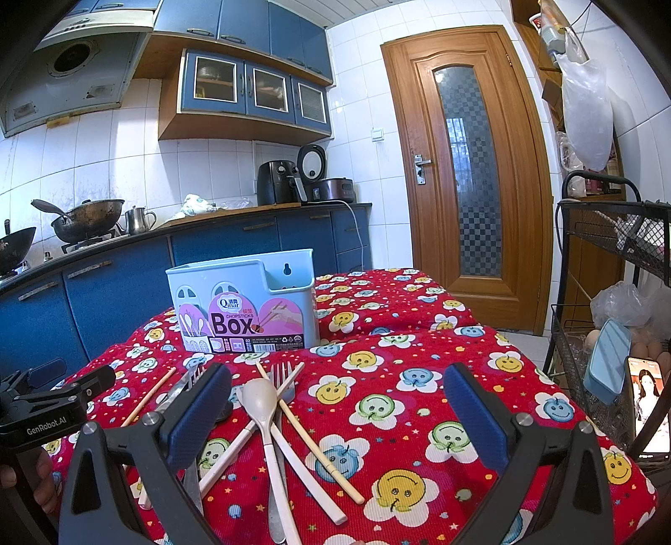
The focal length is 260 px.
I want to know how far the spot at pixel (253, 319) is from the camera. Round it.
roughly 0.3 m
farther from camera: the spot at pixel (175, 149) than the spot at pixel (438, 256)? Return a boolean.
false
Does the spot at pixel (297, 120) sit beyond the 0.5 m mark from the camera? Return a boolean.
true
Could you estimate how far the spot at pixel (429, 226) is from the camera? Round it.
roughly 1.4 m
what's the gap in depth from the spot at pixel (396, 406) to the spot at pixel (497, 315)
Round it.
roughly 1.1 m
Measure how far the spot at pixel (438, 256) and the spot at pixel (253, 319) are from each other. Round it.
roughly 1.4 m
